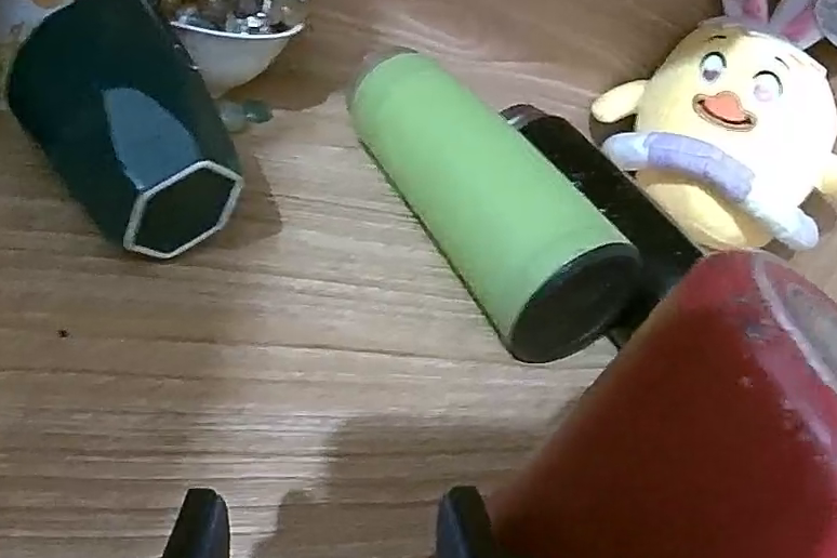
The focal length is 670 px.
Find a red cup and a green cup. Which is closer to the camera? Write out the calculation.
Red cup: at (748, 463), depth ≈ 7.3 cm
Green cup: at (532, 248), depth ≈ 24.1 cm
Compare the depths: 7.3 < 24.1
Closer: red cup
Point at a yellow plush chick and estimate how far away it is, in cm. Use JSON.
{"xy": [730, 141], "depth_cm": 37.8}
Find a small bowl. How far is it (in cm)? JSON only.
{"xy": [226, 57], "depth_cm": 29.6}
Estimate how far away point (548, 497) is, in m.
0.102
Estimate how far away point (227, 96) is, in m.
0.345
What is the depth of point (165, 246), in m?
0.229
